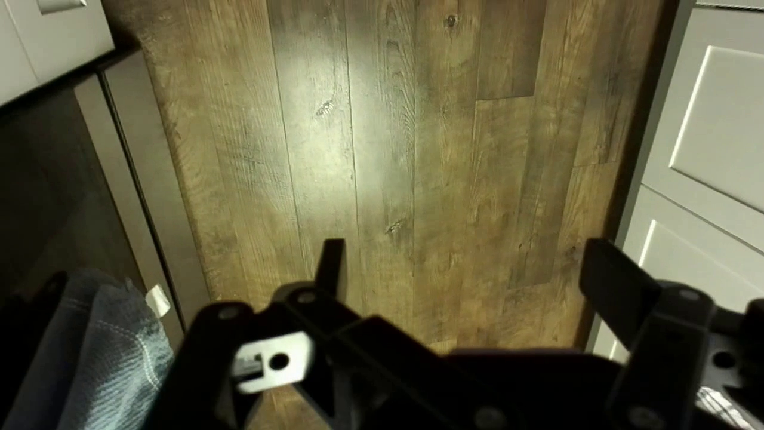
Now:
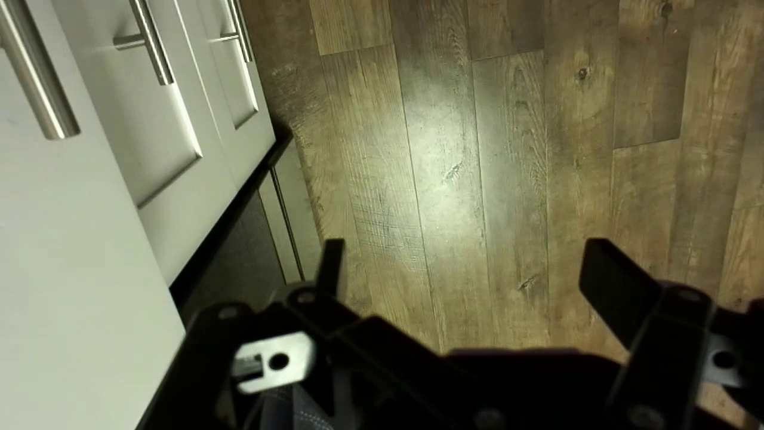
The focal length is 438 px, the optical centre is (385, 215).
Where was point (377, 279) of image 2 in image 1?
[242, 217]
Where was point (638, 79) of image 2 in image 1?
[501, 34]
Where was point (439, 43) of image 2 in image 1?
out of view
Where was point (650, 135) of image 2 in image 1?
[509, 90]
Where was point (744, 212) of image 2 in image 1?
[581, 170]
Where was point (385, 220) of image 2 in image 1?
[251, 154]
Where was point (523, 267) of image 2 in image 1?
[390, 211]
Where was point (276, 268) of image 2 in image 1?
[98, 182]
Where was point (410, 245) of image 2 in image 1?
[278, 183]
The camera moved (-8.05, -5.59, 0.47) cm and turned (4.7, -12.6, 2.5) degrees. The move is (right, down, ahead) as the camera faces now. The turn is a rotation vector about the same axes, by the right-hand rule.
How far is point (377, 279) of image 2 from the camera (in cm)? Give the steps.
Match in image 1: (242, 217)
Lens distortion: small
Corrected for the turn = (242, 217) rotated by (-4.7, 12.6, -2.5) degrees = (344, 256)
Shift in x = 344 - 377 = -33 px
Pixels from centre = 344 - 385 = -41 px
Depth = (focal length · move right - pixels from centre · move ahead) / shift = (438 · (-8.05) - (-41) · 0.47) / (-33) = (-3525.9 - (-19.27)) / (-33) = -3506.63 / (-33) = 106.3 cm
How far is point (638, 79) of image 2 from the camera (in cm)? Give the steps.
Match in image 1: (501, 34)
Lens distortion: small
Corrected for the turn = (501, 34) rotated by (-4.7, 12.6, -2.5) degrees = (599, 54)
Shift in x = 599 - 638 = -39 px
Pixels from centre = 599 - 385 = 214 px
Depth = (focal length · move right - pixels from centre · move ahead) / shift = (438 · (-8.05) - 214 · 0.47) / (-39) = (-3525.9 - 100.58) / (-39) = -3626.48 / (-39) = 93.0 cm
